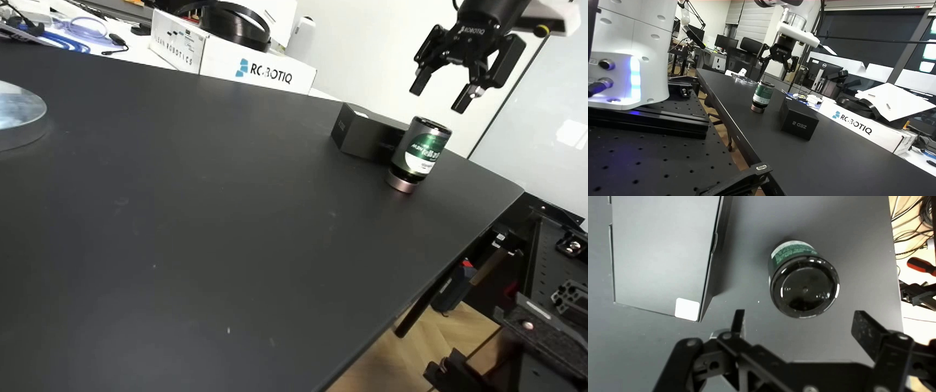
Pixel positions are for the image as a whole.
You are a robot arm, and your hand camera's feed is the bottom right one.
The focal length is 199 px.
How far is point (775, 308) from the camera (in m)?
0.326
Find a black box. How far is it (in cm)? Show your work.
Location: (661, 250)
Edges: (613, 258), (708, 258)
Size in the image = 708 - 613 = 95 px
Physical size ≈ 9.9 cm
Depth = focal length × physical size / size in the image = 199 × 9.9 / 95 = 20.7 cm
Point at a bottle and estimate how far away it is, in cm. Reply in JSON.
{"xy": [805, 288], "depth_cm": 19.1}
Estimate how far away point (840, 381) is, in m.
0.084
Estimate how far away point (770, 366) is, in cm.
8.5
